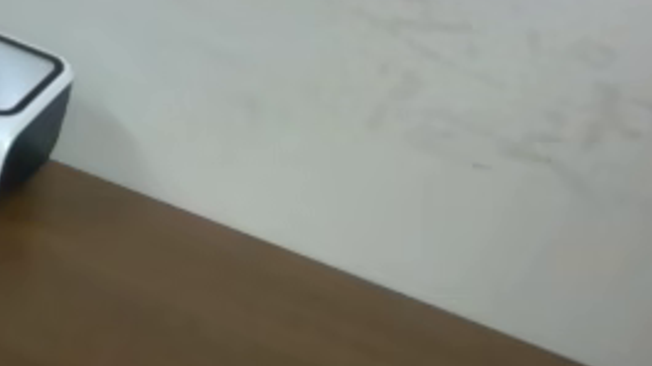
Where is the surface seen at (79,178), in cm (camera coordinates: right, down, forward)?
(-19.7, -0.5, 62.1)

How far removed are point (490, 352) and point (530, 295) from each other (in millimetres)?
60

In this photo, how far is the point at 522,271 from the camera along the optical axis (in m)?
0.64

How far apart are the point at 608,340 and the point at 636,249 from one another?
0.245 feet

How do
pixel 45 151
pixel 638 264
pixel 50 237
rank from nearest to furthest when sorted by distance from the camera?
pixel 50 237
pixel 45 151
pixel 638 264

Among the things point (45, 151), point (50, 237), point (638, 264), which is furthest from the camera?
point (638, 264)

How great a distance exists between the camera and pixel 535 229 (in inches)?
24.68

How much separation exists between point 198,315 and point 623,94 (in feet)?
1.06

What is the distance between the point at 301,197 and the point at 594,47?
8.67 inches

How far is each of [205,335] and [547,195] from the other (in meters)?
0.28

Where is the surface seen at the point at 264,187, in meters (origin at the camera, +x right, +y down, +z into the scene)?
(-0.050, 0.004, 0.632)

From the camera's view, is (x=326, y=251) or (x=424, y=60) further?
(x=326, y=251)

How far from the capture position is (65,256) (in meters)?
0.50

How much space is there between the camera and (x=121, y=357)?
0.42 meters

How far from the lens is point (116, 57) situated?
23.95 inches

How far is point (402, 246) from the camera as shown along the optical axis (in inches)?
25.11

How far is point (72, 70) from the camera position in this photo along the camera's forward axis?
2.018ft

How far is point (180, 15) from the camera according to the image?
0.60m

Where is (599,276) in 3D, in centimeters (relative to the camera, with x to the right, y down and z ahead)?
(19.4, 7.1, 63.5)

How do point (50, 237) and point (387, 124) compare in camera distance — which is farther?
point (387, 124)

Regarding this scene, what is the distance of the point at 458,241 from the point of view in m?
0.63

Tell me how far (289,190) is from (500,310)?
0.19 meters

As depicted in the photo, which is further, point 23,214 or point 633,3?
point 633,3
